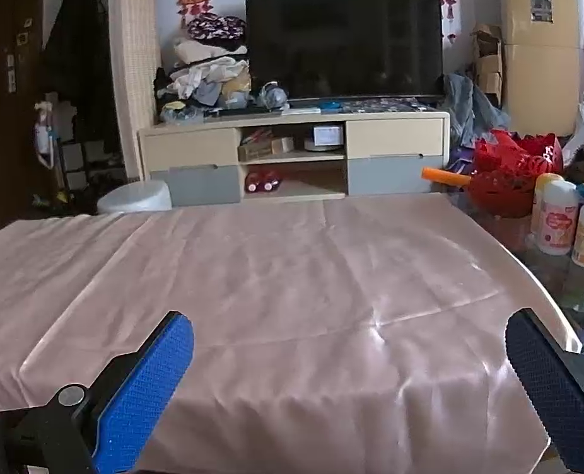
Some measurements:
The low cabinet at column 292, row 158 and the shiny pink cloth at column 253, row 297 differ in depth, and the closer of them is the shiny pink cloth.
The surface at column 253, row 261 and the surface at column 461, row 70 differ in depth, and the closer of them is the surface at column 253, row 261.
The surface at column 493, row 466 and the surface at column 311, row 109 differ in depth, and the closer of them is the surface at column 493, row 466.
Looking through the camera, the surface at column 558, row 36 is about five feet away.
